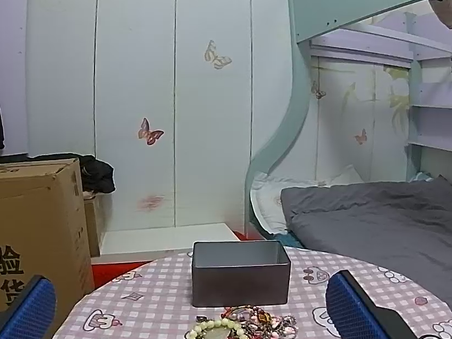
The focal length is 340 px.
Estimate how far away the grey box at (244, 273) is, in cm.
48.2
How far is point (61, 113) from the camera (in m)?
1.57
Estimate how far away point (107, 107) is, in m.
1.60
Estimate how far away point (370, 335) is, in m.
0.08
